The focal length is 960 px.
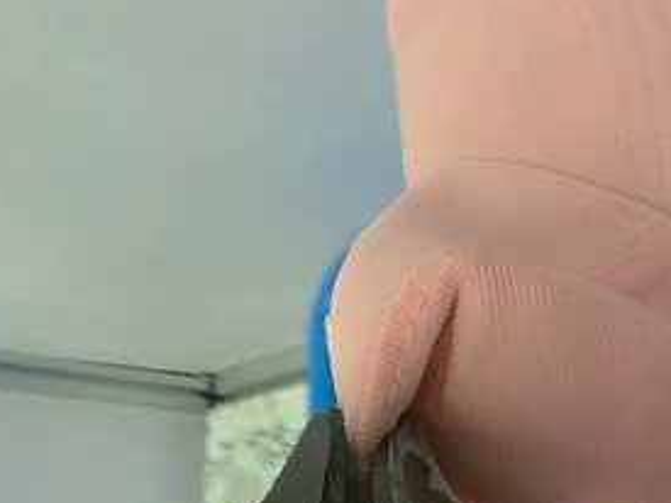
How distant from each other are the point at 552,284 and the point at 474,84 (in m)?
0.08

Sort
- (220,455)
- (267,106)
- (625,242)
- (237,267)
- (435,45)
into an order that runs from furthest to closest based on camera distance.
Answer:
1. (220,455)
2. (237,267)
3. (267,106)
4. (435,45)
5. (625,242)

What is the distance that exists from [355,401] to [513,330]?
0.083 ft

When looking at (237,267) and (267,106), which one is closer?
(267,106)

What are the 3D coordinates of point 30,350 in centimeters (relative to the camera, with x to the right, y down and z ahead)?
(-25.5, 8.3, 80.5)

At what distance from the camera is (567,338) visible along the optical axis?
13.9 cm

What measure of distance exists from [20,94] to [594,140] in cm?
27.5

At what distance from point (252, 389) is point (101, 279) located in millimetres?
243

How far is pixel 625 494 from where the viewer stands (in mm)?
147

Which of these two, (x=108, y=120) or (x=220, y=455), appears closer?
(x=108, y=120)

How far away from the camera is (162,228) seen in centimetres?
52.9

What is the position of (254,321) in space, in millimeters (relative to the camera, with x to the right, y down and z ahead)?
(-59, 52, 708)

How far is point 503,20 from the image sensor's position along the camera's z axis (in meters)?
0.20

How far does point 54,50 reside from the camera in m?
0.36

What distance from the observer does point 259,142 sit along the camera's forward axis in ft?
1.40

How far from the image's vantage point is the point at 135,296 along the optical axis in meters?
0.66

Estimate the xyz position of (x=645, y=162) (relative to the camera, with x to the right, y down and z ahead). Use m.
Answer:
(0.056, -0.016, 0.171)

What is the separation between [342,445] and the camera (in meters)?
0.13

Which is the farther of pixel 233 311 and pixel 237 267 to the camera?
pixel 233 311

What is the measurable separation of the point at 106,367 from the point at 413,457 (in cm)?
77.5

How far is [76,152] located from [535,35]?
0.29 metres

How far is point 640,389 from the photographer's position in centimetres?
14.2

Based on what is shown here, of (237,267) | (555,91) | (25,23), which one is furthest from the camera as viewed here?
(237,267)
